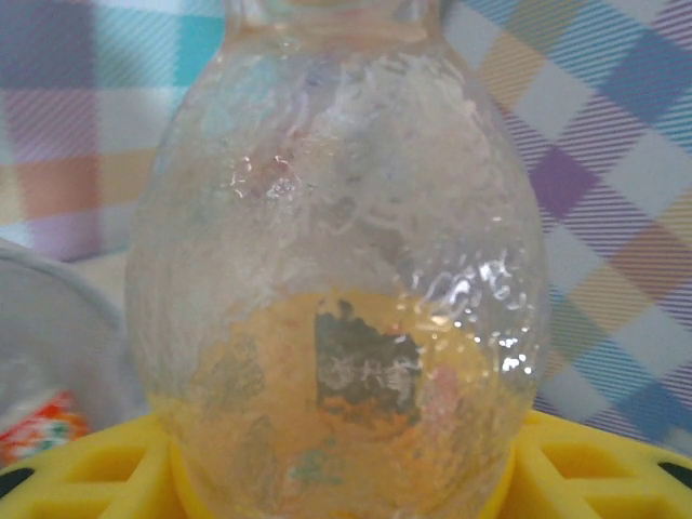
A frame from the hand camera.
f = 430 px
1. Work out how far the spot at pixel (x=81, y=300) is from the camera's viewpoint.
About 279 mm
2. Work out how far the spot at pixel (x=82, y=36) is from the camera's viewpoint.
About 420 mm
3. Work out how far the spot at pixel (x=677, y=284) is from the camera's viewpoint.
About 586 mm
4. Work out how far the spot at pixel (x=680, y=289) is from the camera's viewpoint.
About 584 mm
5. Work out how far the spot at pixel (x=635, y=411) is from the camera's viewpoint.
About 669 mm
